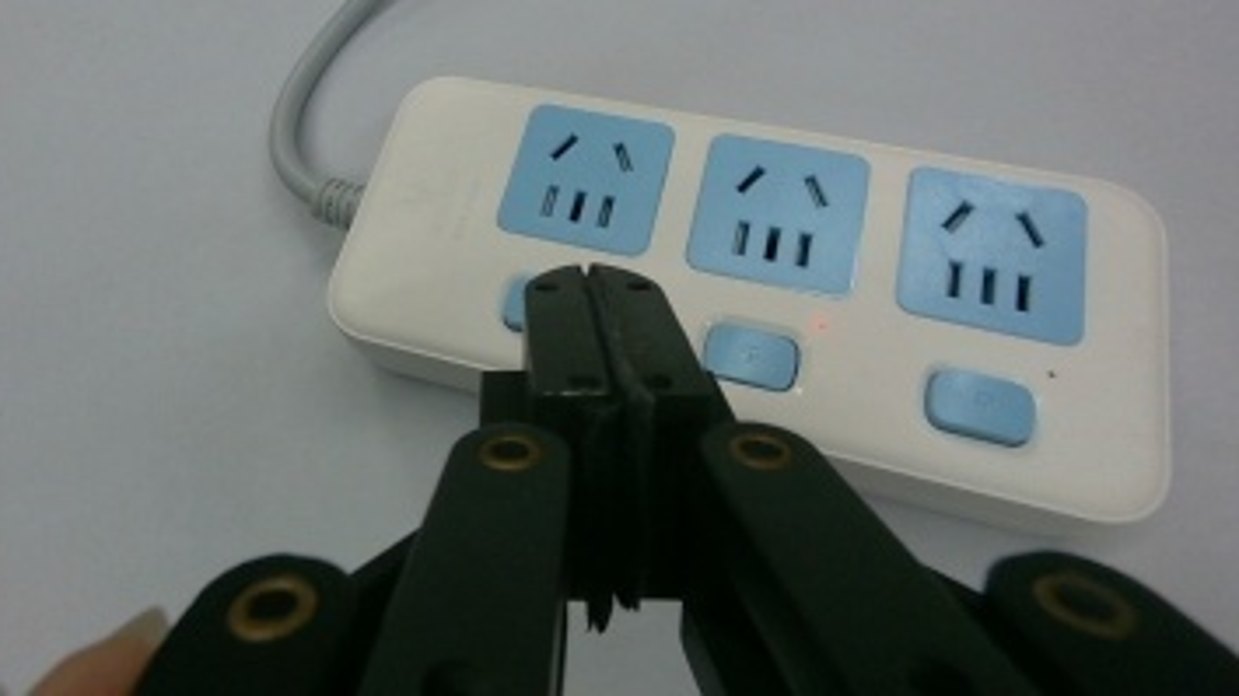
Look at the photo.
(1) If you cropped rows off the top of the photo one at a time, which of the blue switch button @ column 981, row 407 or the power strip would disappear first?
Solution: the power strip
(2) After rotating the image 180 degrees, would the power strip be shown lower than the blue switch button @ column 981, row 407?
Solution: yes
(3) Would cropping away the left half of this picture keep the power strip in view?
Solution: yes
